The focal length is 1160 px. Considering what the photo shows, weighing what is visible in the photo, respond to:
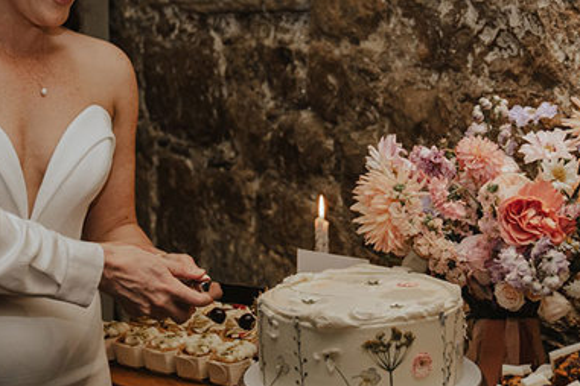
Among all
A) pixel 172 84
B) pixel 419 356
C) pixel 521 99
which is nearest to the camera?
pixel 419 356

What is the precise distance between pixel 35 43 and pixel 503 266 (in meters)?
1.29

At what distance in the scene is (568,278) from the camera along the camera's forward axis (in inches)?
76.2

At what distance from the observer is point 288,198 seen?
336 centimetres

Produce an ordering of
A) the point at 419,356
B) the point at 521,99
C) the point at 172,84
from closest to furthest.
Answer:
the point at 419,356
the point at 521,99
the point at 172,84

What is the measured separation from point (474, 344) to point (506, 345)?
6cm

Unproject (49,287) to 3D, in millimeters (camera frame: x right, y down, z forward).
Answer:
(-413, 163, 2009)

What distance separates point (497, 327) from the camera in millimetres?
2095

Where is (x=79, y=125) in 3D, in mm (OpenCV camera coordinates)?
(-467, -151, 2585)

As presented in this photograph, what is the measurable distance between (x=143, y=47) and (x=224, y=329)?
180cm

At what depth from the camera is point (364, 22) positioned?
116 inches

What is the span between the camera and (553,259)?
6.16ft

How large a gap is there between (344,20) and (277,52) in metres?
0.39

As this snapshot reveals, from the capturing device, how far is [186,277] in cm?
230

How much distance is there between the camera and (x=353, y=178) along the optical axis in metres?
3.05

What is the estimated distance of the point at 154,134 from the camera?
417 centimetres

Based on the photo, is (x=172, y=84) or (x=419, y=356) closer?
(x=419, y=356)

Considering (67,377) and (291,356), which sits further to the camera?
(67,377)

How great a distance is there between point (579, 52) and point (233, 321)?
0.98 m

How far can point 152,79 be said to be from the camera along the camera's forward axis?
4125 mm

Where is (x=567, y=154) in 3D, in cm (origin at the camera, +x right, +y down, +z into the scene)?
(47, -7, 195)

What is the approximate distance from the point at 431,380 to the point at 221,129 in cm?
197

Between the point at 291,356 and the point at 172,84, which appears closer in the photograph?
the point at 291,356
